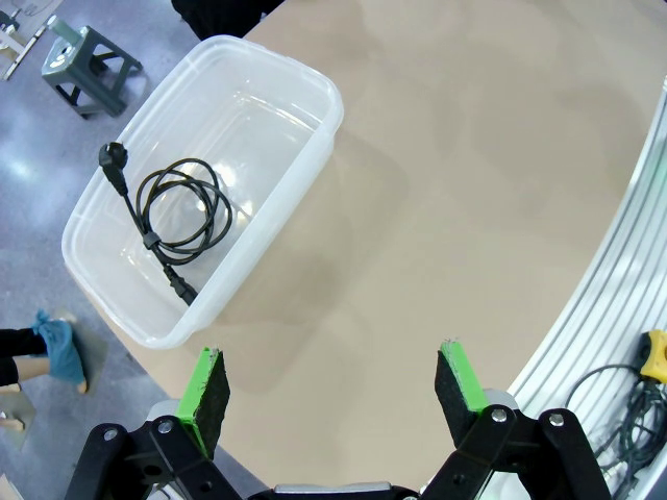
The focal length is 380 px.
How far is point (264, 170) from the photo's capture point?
46.7 cm

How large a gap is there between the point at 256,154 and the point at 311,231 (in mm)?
126

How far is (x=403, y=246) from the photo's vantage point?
44.0 cm

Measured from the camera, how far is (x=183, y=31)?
5.343ft

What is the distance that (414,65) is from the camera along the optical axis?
0.476m

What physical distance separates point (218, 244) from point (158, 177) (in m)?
0.116

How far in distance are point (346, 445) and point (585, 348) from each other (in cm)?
42.8

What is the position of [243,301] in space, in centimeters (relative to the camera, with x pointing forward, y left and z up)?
(45.3, 10.8, -5.4)

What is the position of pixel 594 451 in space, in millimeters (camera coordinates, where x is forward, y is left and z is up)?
(484, -462, -341)

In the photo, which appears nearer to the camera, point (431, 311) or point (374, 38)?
point (431, 311)

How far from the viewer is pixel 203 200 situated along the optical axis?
0.447 metres

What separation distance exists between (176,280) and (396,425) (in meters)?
0.310

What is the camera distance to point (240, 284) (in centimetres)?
45.4

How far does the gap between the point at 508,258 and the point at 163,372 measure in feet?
1.516

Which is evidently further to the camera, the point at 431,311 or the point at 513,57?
the point at 513,57

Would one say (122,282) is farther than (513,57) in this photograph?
No

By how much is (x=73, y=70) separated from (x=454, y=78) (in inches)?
62.69

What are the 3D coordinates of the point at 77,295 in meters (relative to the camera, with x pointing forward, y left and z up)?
(1.466, 1.169, -0.176)

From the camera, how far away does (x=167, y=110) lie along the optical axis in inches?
16.20

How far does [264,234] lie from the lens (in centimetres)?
39.2

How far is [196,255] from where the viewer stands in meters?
0.434
